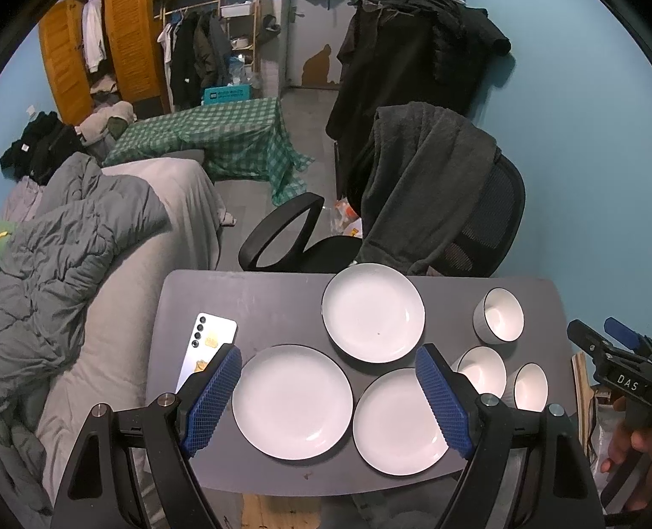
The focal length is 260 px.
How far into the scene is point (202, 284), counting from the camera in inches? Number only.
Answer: 16.7
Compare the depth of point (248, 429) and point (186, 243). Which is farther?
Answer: point (186, 243)
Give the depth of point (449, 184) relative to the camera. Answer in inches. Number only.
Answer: 20.6
